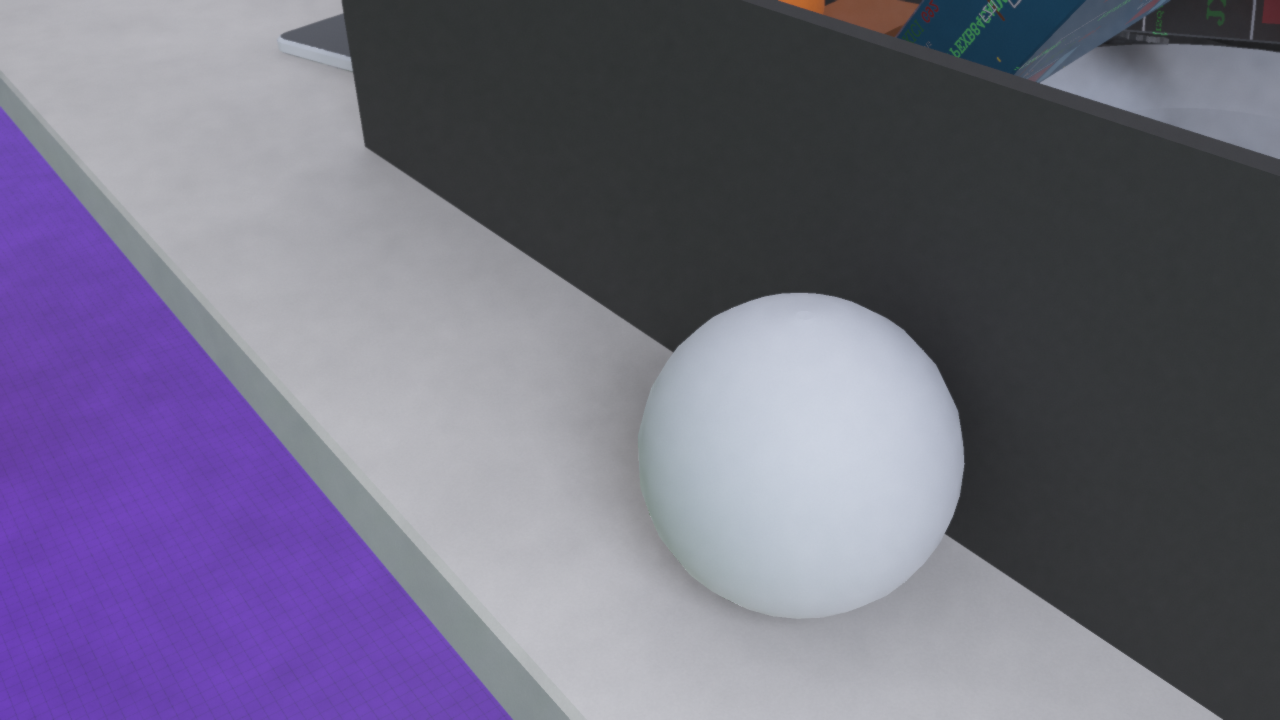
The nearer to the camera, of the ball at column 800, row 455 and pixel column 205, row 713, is the ball at column 800, row 455.
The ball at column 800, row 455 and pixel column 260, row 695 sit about 98 centimeters from each other.
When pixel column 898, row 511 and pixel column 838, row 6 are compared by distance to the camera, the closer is pixel column 898, row 511.
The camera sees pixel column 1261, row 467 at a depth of 23 centimeters.
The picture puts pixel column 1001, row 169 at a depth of 26 centimeters.
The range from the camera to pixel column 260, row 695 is 111 centimeters.
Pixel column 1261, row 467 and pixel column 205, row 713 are 104 centimeters apart.
